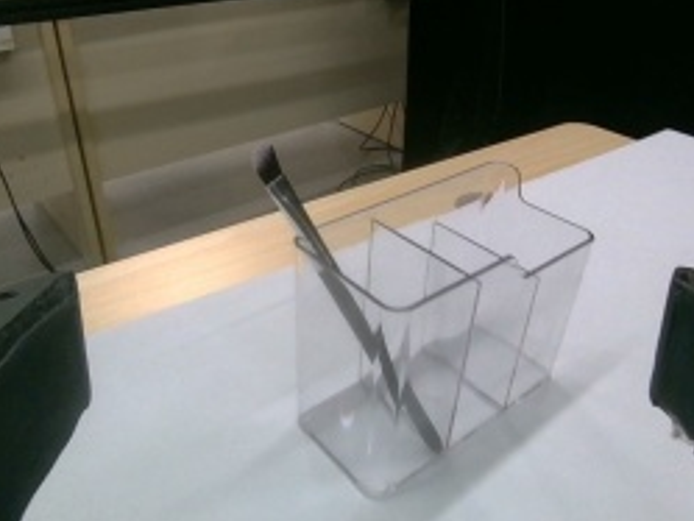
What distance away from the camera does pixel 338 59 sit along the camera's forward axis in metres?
1.706

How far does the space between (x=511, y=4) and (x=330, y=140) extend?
93.0 centimetres

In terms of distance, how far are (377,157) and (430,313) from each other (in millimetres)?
2015

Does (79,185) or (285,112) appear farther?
(285,112)

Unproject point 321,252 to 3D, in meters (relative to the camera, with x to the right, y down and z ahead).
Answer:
(-0.010, -0.003, 0.226)

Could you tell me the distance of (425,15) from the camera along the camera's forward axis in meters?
1.319

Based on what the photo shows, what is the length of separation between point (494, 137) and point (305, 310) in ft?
4.709

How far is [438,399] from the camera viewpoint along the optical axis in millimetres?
244

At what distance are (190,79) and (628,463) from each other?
1.378 m

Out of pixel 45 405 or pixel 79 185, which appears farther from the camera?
pixel 79 185

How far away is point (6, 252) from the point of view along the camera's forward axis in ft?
5.240

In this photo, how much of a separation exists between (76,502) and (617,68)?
1.251 metres

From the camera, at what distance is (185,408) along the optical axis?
0.947 feet

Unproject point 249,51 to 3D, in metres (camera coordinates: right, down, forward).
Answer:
(-0.249, -0.530, 1.512)

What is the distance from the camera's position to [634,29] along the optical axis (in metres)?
1.150

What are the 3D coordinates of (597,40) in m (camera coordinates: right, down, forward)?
(0.495, -0.437, 1.223)

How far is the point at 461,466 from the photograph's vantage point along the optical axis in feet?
0.887

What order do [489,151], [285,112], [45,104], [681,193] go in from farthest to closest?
[285,112]
[45,104]
[489,151]
[681,193]

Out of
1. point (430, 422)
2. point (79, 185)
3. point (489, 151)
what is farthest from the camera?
point (79, 185)

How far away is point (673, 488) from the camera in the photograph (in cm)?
26.6

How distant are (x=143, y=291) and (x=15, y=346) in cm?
34.8

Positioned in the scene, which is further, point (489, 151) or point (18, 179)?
point (18, 179)

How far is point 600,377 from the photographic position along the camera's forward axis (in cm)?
32.2
